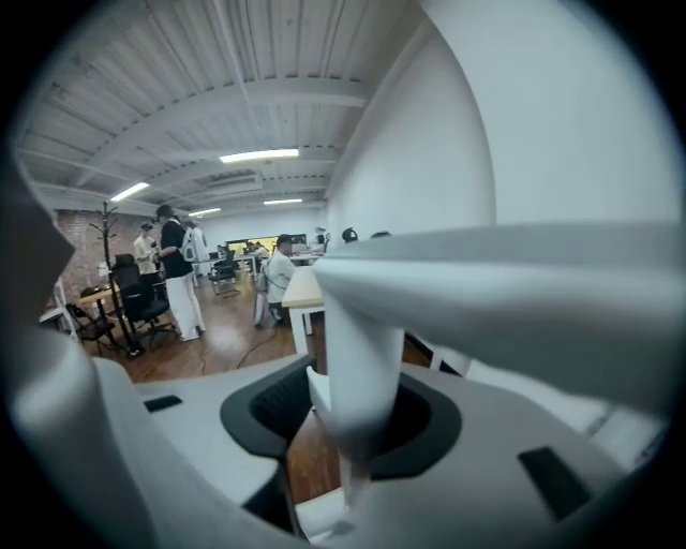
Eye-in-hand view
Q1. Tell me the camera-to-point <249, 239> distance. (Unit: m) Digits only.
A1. 4.86

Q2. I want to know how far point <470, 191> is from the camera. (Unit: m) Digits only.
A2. 0.70

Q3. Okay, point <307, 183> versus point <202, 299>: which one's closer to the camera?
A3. point <202, 299>

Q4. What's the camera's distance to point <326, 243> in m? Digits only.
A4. 4.03

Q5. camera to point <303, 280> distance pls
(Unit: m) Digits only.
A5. 1.02

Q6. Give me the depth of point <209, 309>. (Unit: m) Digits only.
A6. 2.36

